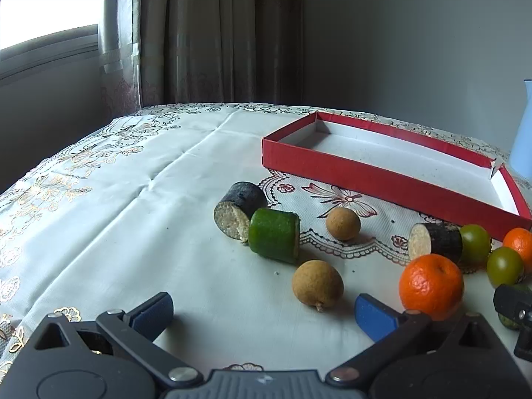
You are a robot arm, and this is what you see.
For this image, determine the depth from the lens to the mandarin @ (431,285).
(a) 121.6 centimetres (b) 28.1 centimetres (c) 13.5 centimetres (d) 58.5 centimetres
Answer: c
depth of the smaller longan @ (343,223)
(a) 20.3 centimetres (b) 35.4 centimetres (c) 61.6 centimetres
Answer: a
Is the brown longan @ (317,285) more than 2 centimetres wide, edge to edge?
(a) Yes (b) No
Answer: a
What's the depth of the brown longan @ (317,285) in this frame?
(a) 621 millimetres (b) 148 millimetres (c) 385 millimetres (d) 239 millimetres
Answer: b
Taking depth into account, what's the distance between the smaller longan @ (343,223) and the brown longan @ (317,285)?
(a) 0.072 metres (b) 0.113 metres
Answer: a
